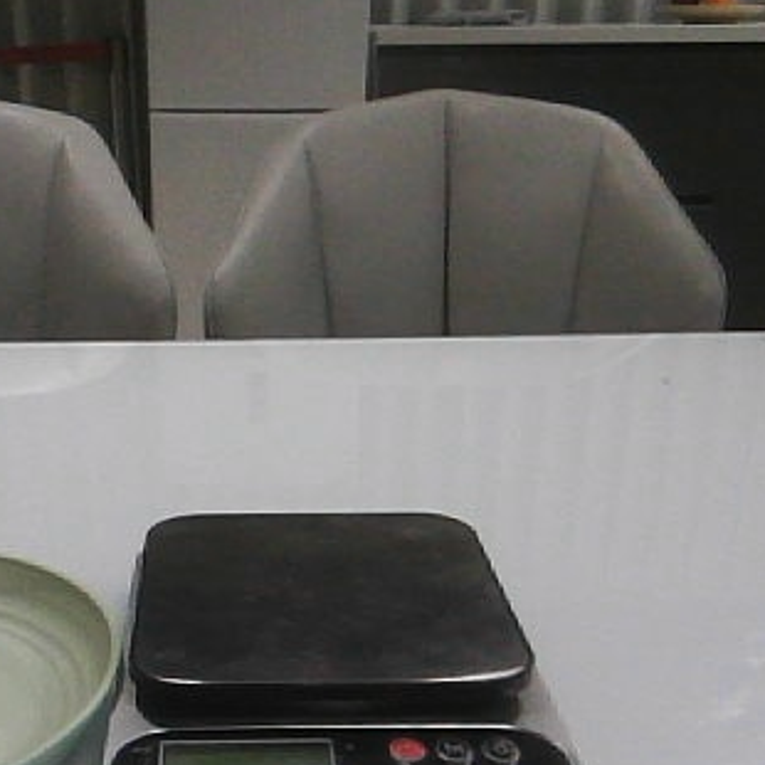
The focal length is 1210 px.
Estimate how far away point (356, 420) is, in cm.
78.6
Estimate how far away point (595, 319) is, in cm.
116.0
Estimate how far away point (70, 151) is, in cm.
120.3
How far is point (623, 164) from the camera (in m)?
1.181
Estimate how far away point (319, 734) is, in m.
0.388
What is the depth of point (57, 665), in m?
0.464
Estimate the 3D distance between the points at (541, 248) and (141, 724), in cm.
92.6
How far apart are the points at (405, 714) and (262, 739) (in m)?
0.047
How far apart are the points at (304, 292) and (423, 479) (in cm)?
55.0
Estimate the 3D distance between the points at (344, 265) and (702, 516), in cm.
64.6
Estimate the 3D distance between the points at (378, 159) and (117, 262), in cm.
29.4
